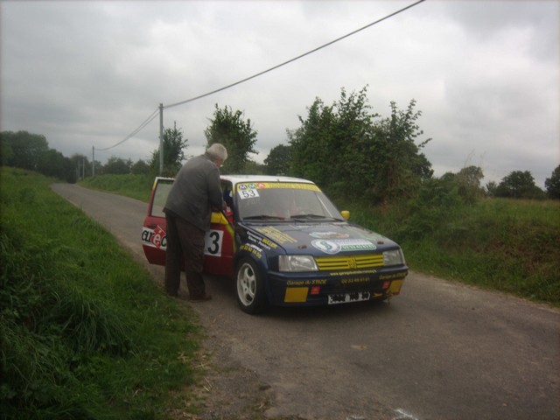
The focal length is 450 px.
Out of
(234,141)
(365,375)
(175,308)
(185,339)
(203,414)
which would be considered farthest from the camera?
(234,141)

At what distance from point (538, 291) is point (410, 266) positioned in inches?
90.0

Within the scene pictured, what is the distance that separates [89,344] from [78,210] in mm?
10552

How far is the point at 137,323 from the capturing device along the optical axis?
164 inches

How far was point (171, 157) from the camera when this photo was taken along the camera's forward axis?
2817cm

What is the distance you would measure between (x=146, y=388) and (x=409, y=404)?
1.82 m

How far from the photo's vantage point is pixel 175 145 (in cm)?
2809

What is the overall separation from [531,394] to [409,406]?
1.00 metres

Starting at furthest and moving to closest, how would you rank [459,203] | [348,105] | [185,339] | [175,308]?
1. [348,105]
2. [459,203]
3. [175,308]
4. [185,339]

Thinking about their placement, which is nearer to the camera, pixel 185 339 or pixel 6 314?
pixel 6 314

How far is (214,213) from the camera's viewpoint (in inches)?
230

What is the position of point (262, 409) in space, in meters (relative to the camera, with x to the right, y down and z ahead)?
(-0.11, 1.32, 2.97)

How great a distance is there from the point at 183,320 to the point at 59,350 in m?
1.69

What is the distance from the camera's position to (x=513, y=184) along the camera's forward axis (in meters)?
12.3

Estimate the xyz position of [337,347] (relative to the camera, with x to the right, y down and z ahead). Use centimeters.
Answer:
(53, 128, 414)

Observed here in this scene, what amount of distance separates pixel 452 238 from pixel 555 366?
513 centimetres

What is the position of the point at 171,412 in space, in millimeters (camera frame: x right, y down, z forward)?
(-693, 1299, 2865)

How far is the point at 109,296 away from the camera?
4.62 meters

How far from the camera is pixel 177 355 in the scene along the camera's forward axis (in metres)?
3.79

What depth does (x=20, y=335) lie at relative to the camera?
9.95ft

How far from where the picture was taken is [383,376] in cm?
354

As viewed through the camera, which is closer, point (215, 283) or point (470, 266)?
point (215, 283)

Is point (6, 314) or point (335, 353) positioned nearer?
point (6, 314)
